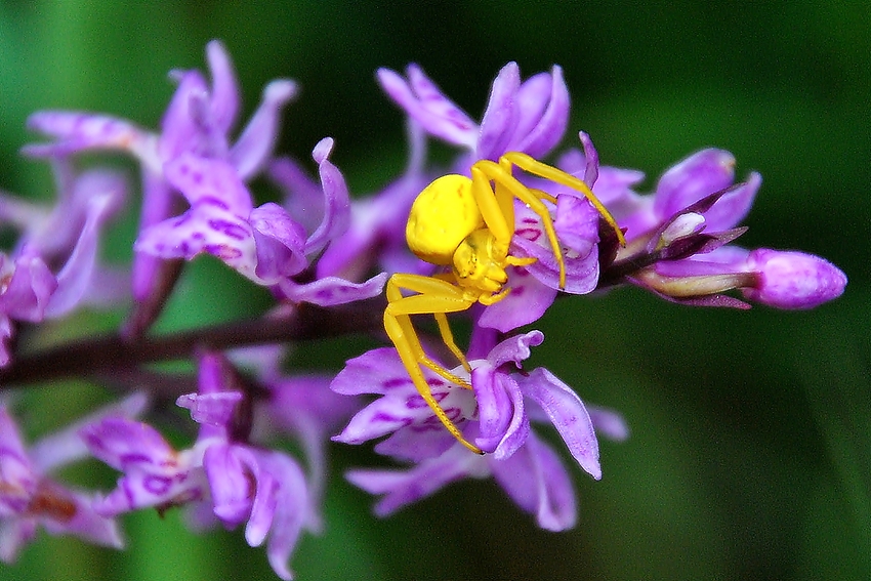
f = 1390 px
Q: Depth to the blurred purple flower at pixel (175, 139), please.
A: roughly 96 mm
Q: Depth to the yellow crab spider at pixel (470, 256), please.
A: roughly 84 mm
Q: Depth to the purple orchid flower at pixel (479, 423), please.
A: roughly 85 mm
